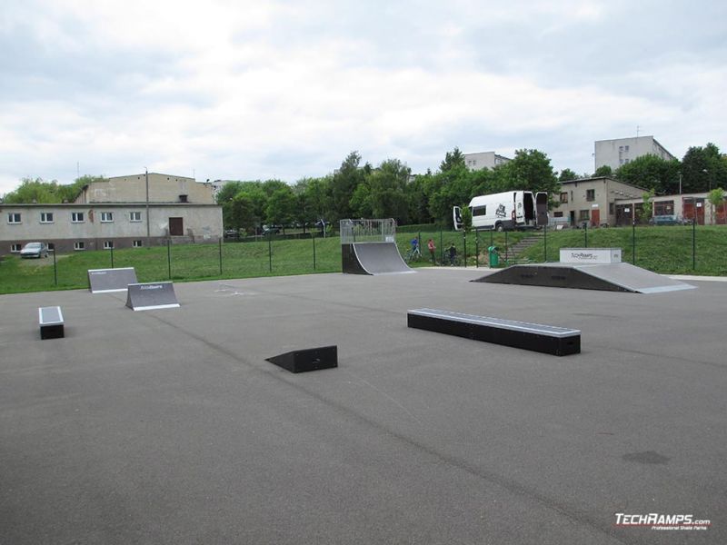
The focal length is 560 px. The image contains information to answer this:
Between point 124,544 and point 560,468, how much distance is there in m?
2.65

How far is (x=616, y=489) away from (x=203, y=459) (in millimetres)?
2750

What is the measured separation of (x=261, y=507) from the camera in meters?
3.26

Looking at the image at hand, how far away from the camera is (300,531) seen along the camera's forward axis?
2973 millimetres

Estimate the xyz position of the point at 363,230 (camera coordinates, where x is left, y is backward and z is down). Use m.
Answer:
(0.02, -29.25, -2.20)

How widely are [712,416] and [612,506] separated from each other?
2.17 metres

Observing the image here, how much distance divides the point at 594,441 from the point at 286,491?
2.32 meters

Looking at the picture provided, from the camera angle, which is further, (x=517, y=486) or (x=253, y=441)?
(x=253, y=441)

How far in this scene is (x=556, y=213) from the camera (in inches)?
2672

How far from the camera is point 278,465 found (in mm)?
3873

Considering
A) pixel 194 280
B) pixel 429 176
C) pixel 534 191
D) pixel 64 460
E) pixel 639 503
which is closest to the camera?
pixel 639 503

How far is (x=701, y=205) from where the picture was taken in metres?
56.7

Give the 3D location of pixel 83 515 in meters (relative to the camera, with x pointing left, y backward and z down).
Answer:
(1.61, -3.23, 1.40)

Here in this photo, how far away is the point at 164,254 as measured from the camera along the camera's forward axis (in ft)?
135

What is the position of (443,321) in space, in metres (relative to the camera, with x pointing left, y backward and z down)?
(-1.29, -9.12, 0.79)

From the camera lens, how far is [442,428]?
4.57 meters

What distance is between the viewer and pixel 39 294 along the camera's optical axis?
2034 centimetres

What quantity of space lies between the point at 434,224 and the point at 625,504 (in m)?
64.0

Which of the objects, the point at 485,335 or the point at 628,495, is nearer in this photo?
the point at 628,495

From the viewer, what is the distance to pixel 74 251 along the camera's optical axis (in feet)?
169

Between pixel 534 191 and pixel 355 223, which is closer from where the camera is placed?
pixel 355 223

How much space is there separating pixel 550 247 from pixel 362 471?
29.8 meters

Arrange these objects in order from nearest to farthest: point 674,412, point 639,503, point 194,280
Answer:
1. point 639,503
2. point 674,412
3. point 194,280
